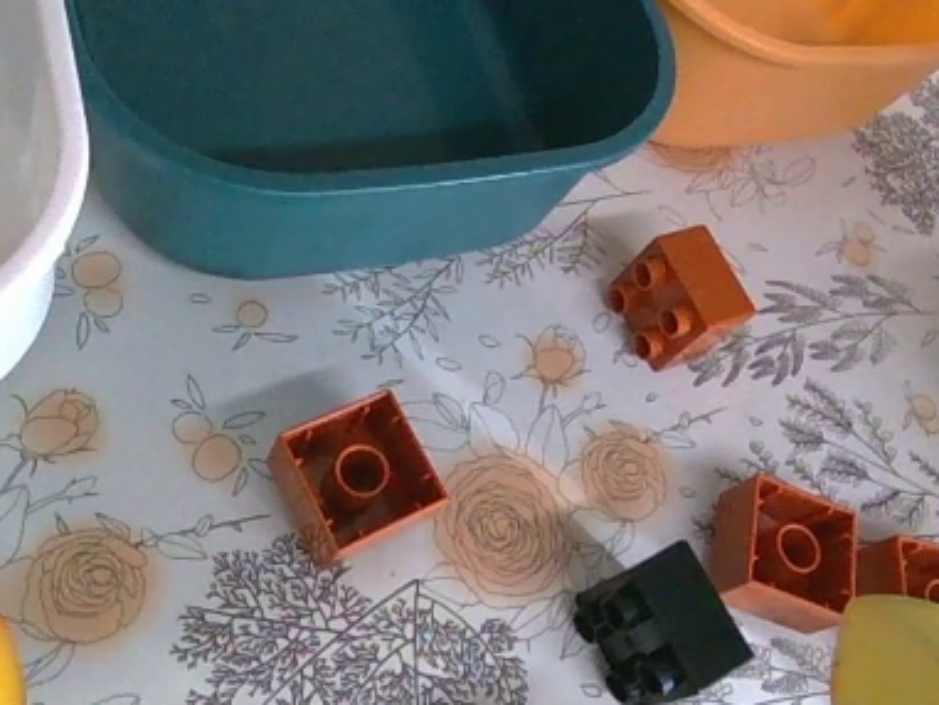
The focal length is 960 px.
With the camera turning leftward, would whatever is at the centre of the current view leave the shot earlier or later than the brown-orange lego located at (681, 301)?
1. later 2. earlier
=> 1
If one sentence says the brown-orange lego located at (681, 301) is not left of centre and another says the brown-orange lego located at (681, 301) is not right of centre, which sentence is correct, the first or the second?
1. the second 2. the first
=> 2
